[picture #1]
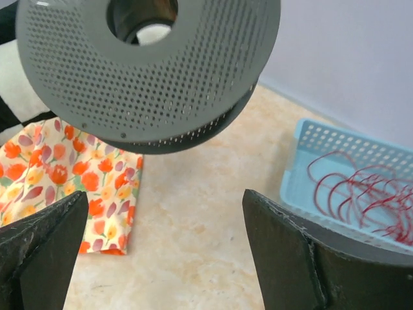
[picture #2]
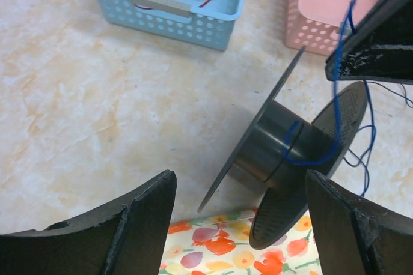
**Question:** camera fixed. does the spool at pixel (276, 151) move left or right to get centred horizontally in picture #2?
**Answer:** left

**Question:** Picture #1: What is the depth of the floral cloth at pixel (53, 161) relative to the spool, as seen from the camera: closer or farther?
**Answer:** farther

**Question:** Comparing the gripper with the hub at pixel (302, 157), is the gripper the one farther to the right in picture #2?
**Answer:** no

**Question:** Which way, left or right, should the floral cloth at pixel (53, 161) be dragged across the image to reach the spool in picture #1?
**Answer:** right

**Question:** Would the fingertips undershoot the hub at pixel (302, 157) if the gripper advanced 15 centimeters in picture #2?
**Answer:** no

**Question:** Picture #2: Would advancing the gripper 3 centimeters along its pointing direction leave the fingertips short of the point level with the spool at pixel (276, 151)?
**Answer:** yes

